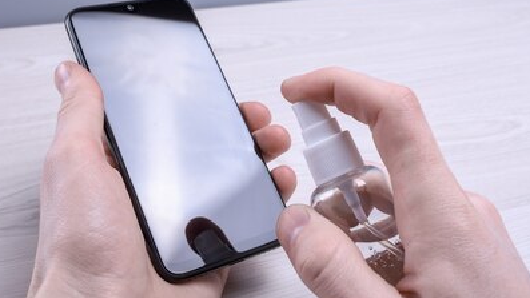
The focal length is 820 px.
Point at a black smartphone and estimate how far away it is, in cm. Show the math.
Position in the image: (178, 136)
Opposite edges: (119, 3), (231, 262)
Size in pixels = √((231 - 119)² + (262 - 3)²) = 282 px
Actual size ≈ 14.8 cm
Depth = focal length × actual size / size in pixels = 820 × 14.8 / 282 = 43.0 cm
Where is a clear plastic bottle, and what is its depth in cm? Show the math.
Position in the image: (350, 190)
Opposite edges: (302, 102), (398, 279)
Size in pixels = √((398 - 302)² + (279 - 102)²) = 201 px
Actual size ≈ 9.5 cm
Depth = focal length × actual size / size in pixels = 820 × 9.5 / 201 = 38.8 cm
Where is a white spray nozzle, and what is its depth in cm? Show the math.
Position in the image: (326, 143)
Opposite edges: (303, 102), (342, 174)
Size in pixels = √((342 - 303)² + (174 - 102)²) = 82 px
Actual size ≈ 3.8 cm
Depth = focal length × actual size / size in pixels = 820 × 3.8 / 82 = 38.0 cm
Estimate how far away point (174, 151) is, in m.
0.425
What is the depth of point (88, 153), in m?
0.368
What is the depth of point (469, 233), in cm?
34.9
